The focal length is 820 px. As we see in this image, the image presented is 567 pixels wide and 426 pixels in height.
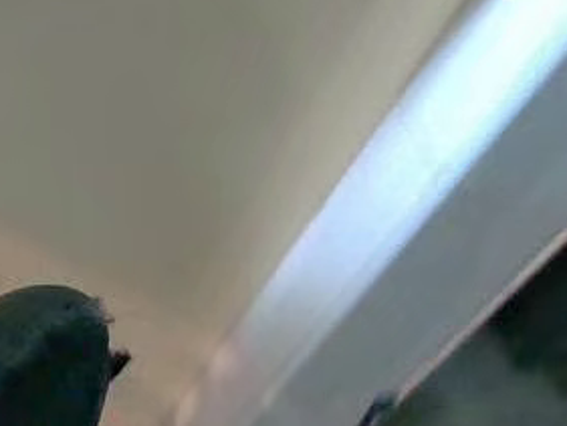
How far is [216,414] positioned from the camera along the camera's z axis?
2.450 feet

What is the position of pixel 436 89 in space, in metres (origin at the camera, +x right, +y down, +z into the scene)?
(0.100, -0.080, 0.528)

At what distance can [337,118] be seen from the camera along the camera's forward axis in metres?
0.58

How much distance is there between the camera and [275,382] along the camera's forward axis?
68.0 cm

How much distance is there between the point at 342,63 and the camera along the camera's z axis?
536 mm

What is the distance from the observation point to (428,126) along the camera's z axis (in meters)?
0.54

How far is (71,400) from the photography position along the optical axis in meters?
0.09

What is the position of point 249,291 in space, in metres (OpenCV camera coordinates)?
(-0.029, 0.069, 0.710)

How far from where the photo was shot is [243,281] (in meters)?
0.70

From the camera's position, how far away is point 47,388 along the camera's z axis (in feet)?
0.27

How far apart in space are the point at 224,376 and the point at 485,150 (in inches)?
13.41

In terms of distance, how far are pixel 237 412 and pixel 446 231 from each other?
276 mm

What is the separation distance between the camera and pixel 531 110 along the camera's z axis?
497 millimetres

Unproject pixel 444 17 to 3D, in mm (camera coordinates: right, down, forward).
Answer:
(103, -124, 519)
